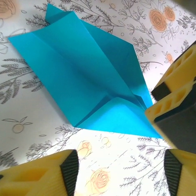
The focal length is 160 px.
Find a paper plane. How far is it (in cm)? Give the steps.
Location: (84, 77)
Endpoints: (46, 10), (138, 135)
Size in the image = √((138 - 46)² + (135 - 10)²) = 155 px
True size ≈ 17.7 cm
Depth = focal length × true size / size in the image = 160 × 17.7 / 155 = 18.3 cm
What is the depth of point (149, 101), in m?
0.20
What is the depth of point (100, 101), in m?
0.18
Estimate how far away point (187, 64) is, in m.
0.13
